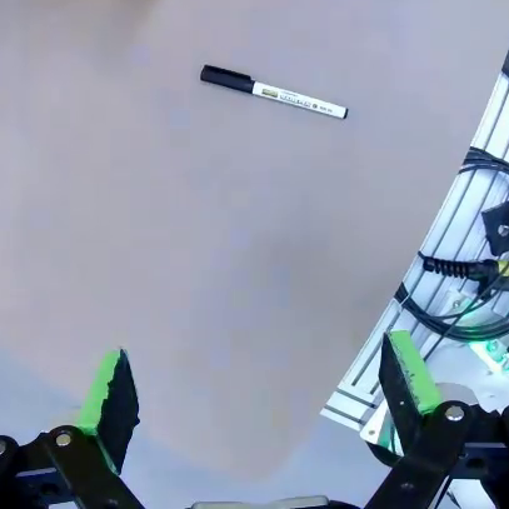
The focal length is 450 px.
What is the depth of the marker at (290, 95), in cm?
40.8
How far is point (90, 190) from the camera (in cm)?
43.7
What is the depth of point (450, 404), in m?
0.093
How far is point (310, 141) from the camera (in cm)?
40.2
